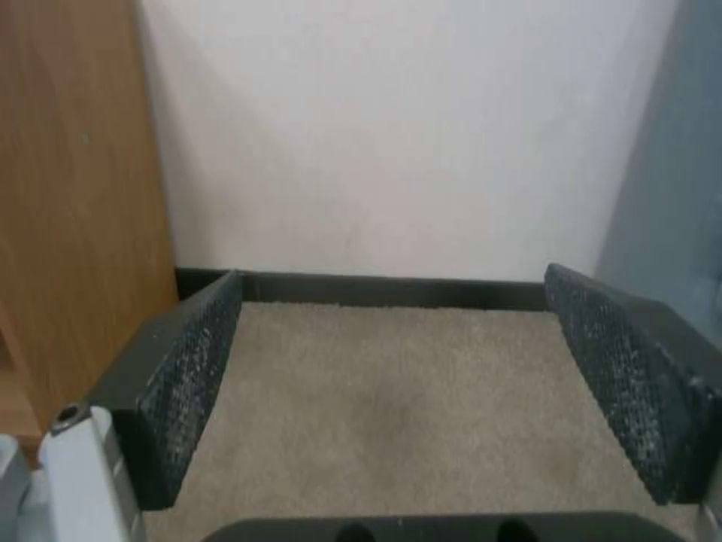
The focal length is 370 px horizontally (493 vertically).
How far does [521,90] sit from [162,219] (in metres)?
0.658

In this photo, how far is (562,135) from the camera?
25.78 inches

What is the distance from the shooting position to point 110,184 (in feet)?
1.676

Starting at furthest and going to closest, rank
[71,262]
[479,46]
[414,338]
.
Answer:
[414,338]
[479,46]
[71,262]

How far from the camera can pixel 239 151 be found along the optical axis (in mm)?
649

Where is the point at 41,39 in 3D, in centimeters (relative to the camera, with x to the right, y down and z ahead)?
(-34.6, -18.6, 39.3)

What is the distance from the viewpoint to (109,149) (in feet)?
1.658

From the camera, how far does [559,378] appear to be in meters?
0.687

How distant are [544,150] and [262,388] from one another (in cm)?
59.4

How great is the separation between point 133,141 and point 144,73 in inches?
3.68

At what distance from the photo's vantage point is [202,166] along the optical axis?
25.83 inches

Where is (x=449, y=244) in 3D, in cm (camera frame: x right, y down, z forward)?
(17.6, -3.8, 73.1)

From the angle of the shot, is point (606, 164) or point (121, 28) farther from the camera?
point (606, 164)

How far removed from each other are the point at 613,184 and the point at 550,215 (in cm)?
12.3

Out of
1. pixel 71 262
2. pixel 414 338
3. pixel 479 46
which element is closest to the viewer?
pixel 71 262

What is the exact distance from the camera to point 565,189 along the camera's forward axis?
27.37 inches

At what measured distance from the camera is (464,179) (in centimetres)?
68.1

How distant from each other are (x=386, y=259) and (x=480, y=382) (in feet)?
0.820

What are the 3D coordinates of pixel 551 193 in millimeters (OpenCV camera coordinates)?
(367, -109, 699)

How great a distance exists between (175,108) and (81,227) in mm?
231

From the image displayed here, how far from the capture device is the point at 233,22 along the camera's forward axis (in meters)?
0.571

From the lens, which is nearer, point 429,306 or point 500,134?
point 500,134
